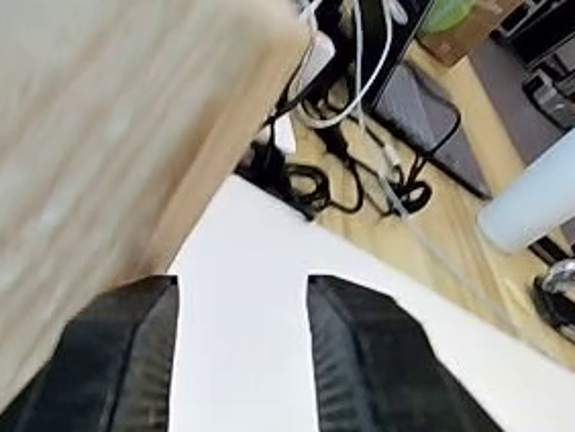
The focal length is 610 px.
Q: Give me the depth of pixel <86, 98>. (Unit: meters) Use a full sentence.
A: Along the camera's viewing axis, pixel <86, 98> is 0.095 meters out.
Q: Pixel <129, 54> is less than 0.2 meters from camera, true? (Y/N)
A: Y.
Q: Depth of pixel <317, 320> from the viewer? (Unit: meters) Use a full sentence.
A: The distance between the lens and pixel <317, 320> is 0.094 meters.
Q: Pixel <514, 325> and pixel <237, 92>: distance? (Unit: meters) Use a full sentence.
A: A straight line from pixel <514, 325> to pixel <237, 92> would be 0.697 meters long.
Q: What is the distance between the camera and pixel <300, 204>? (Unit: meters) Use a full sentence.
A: The distance between the lens and pixel <300, 204> is 0.559 meters.
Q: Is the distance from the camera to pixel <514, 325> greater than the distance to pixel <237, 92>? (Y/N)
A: Y.
